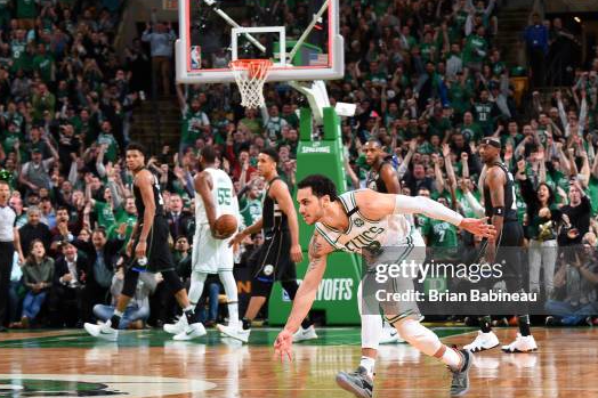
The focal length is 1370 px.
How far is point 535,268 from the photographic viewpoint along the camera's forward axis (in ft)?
59.0

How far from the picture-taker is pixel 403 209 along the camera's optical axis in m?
9.52

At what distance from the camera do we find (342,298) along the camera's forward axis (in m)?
18.3

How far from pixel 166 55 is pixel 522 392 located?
64.0 ft

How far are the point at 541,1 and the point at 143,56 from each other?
852cm

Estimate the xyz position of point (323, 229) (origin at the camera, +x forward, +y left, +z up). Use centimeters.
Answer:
(959, -17, -22)

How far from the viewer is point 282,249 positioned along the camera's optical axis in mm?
15858

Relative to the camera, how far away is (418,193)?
20032 millimetres

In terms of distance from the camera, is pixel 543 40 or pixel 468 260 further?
pixel 543 40

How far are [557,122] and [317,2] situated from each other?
673 cm

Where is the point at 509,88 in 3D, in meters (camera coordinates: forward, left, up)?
(26.08, -4.00, 2.10)

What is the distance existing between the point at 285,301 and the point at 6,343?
4.13 meters

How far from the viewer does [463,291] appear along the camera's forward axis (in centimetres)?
1862

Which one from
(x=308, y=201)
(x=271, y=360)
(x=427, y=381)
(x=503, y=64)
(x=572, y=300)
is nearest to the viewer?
(x=308, y=201)

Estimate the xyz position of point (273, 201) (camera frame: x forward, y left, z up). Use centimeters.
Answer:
(1566, 29, -3)

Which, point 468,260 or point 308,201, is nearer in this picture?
point 308,201

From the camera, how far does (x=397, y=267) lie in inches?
396

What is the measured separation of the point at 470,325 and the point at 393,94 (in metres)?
7.77

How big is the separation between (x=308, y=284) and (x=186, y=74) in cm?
888

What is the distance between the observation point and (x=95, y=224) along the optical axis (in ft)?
70.0

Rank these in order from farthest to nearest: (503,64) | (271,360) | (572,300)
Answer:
1. (503,64)
2. (572,300)
3. (271,360)

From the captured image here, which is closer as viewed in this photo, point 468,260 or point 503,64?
point 468,260

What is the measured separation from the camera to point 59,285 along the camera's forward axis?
19.8 meters
